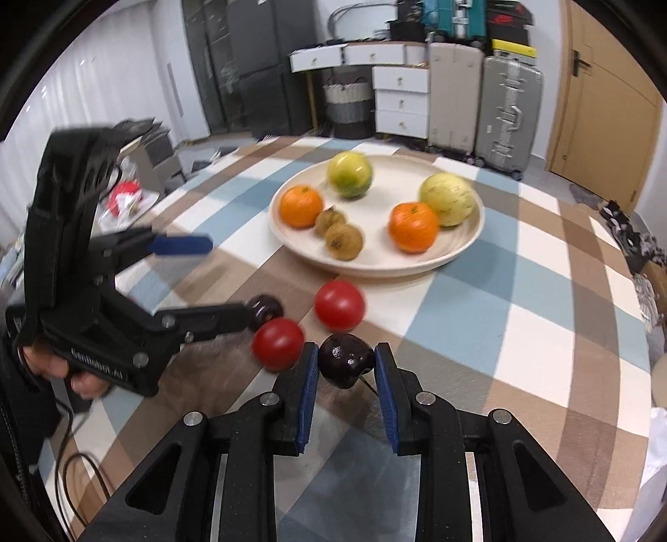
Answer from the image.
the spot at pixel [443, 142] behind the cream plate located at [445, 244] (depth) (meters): 1.089
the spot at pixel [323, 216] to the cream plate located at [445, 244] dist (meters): 0.104
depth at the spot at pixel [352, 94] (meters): 1.331
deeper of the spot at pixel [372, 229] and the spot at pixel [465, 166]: spot at pixel [465, 166]
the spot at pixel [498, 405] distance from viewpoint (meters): 0.121
